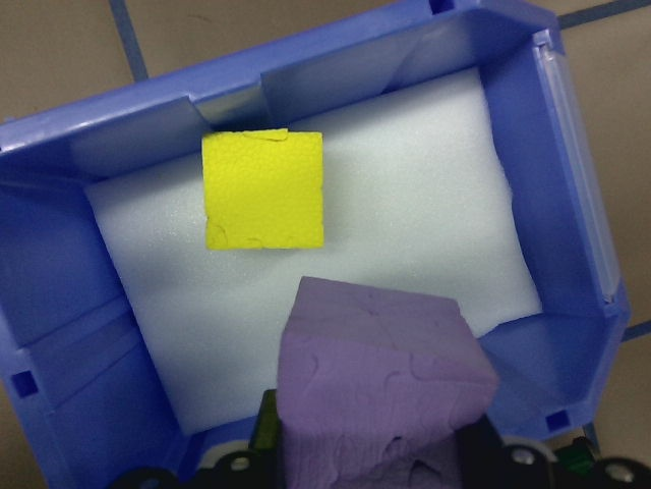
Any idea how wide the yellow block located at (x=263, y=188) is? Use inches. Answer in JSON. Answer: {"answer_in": 2.3}
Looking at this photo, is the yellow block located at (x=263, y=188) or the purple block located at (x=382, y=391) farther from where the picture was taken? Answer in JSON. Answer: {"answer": "yellow block"}
